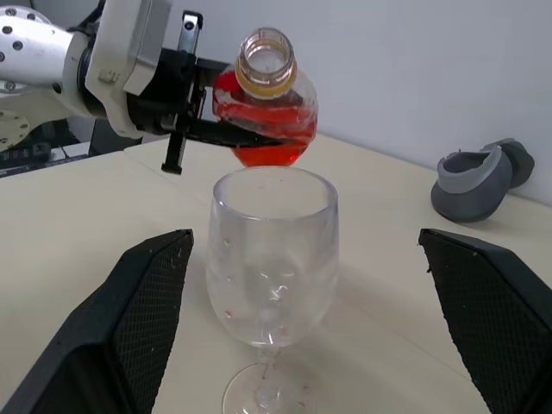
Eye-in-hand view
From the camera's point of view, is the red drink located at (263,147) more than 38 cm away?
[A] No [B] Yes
A
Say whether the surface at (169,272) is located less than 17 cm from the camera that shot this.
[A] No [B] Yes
B
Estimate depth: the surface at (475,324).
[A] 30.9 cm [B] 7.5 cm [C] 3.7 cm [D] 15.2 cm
B
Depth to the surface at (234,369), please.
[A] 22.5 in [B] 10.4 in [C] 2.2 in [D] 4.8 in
B
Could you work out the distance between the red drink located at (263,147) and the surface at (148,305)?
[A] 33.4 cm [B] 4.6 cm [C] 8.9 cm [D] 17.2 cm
D
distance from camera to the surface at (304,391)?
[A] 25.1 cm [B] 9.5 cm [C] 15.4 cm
A
